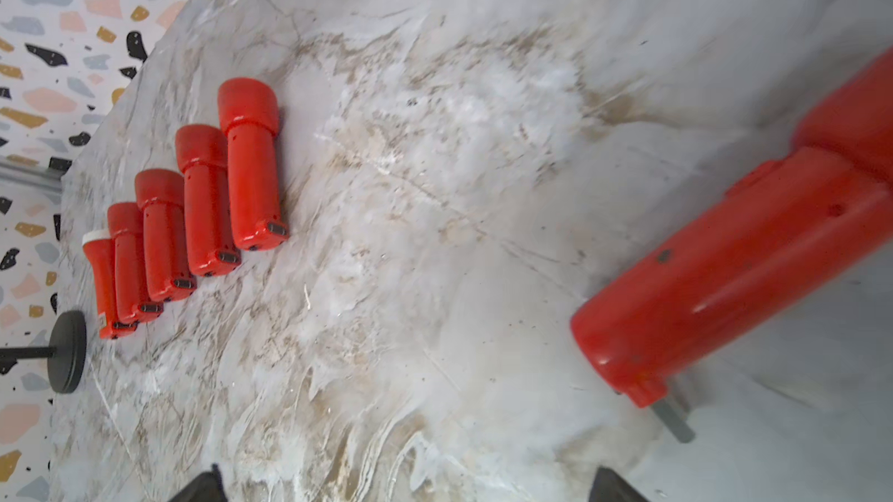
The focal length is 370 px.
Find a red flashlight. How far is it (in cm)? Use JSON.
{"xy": [200, 139], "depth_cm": 32.2}
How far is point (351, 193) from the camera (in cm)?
26.0
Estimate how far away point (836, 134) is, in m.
0.102
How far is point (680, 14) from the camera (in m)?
0.158
